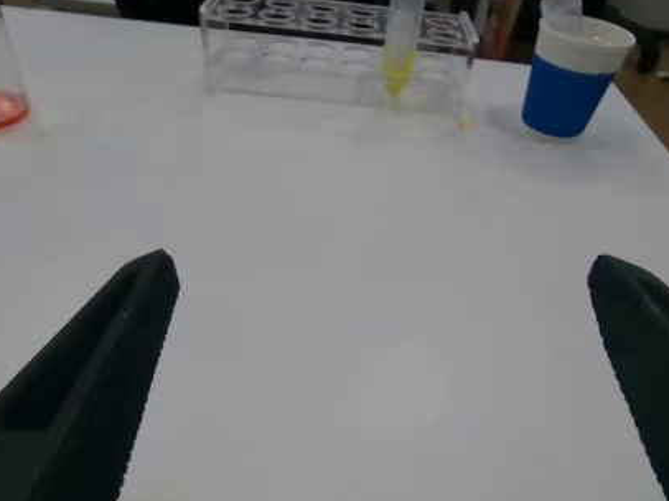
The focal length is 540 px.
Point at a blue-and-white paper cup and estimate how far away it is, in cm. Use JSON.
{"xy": [580, 51], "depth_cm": 42.6}
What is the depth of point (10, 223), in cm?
34.0
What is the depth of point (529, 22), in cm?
285.6
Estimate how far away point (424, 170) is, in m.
0.433
